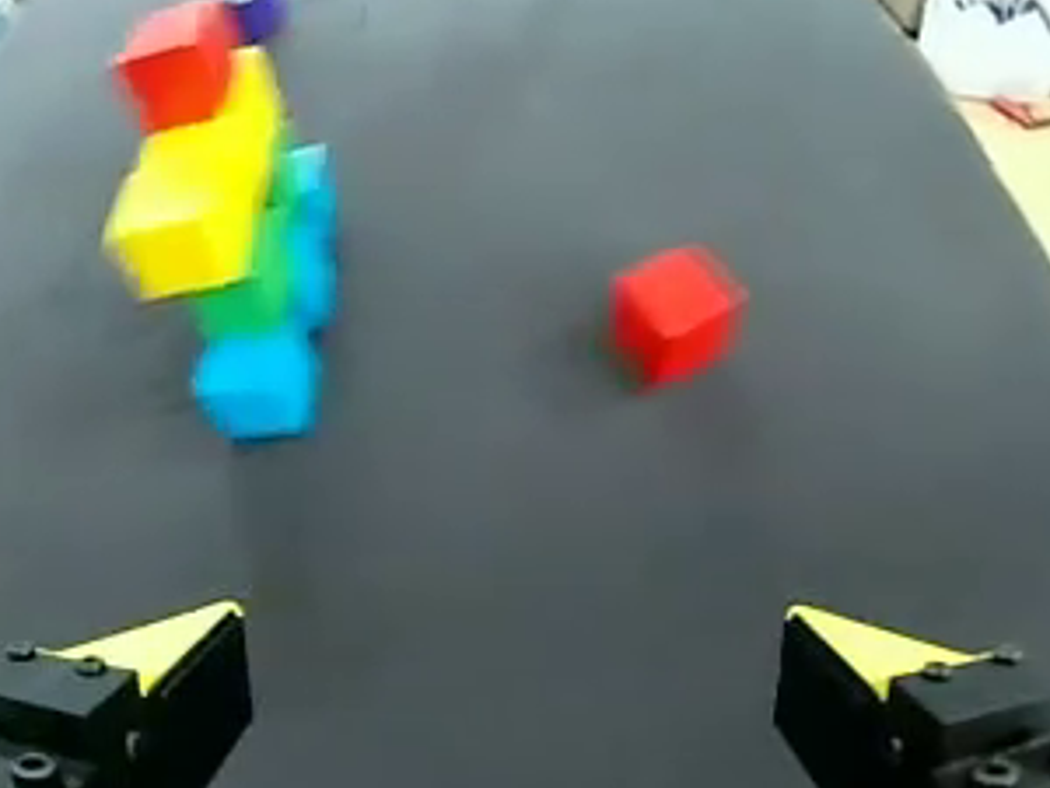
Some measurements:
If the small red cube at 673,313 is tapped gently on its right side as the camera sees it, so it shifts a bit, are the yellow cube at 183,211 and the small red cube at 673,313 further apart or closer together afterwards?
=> Closer together.
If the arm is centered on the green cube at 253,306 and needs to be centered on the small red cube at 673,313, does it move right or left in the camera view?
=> Right.
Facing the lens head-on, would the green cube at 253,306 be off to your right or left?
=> Right.
